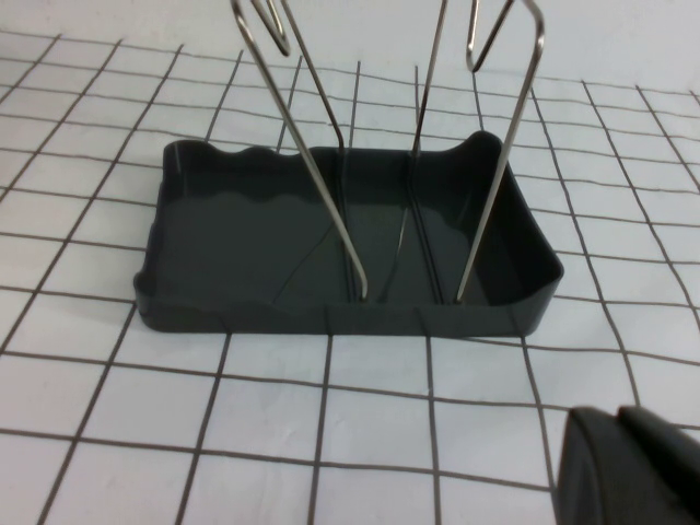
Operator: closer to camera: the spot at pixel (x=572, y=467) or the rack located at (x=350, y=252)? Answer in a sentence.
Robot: The nearer one is the spot at pixel (x=572, y=467).
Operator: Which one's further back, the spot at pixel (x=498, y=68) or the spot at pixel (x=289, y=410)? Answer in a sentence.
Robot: The more distant is the spot at pixel (x=498, y=68).
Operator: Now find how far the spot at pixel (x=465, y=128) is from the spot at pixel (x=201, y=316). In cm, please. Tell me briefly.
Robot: Approximately 27.8 centimetres.
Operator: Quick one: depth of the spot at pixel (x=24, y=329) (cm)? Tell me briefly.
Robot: Roughly 31.9 centimetres.
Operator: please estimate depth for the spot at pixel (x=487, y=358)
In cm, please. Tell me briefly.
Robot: Roughly 33.7 centimetres.
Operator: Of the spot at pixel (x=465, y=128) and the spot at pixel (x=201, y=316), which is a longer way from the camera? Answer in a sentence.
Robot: The farther one is the spot at pixel (x=465, y=128).
